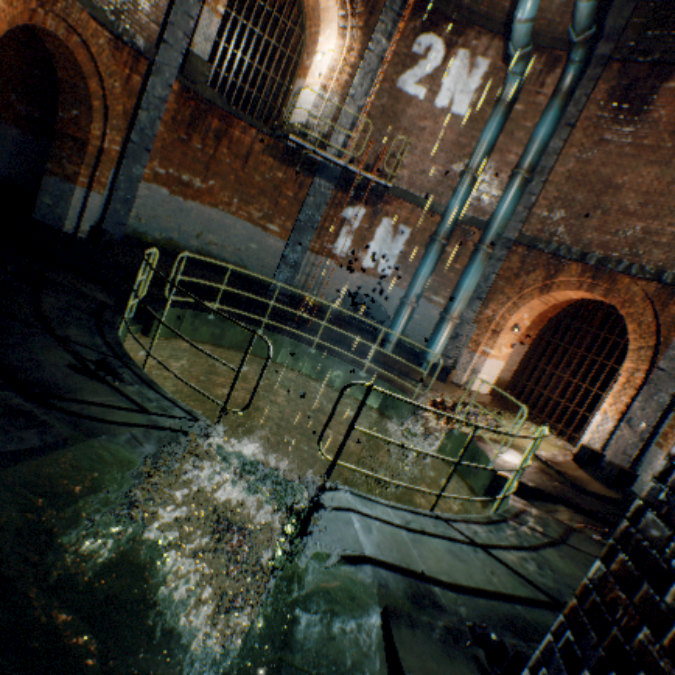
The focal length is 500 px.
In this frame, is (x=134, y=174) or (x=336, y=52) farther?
(x=336, y=52)

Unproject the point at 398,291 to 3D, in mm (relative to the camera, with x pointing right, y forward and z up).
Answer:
(1826, 15914, 1392)

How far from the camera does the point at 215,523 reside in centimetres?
425

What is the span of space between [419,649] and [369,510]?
6.62 ft

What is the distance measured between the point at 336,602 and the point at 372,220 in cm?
1328

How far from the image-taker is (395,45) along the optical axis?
1486cm

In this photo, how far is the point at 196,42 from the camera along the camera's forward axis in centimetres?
1201

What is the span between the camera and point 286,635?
325 cm

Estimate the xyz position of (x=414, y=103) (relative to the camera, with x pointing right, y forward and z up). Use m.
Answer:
(2.15, 15.26, 6.82)

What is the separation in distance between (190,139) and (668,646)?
45.5 feet

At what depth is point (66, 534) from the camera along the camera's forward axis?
3.16 m

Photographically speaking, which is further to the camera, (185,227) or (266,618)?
(185,227)

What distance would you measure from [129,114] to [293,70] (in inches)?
293

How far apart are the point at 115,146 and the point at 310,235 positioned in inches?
240

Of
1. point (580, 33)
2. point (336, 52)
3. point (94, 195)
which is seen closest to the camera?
point (94, 195)

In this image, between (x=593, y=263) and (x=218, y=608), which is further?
(x=593, y=263)

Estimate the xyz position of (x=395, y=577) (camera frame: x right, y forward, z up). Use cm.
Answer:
(50, 437, -213)

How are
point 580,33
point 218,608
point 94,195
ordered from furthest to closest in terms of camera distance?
point 580,33, point 94,195, point 218,608

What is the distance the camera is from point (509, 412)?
54.6 ft

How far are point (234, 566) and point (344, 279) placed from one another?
1277 cm

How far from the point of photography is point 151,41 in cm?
1116

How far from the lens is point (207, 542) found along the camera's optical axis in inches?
156

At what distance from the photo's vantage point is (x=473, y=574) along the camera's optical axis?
508cm
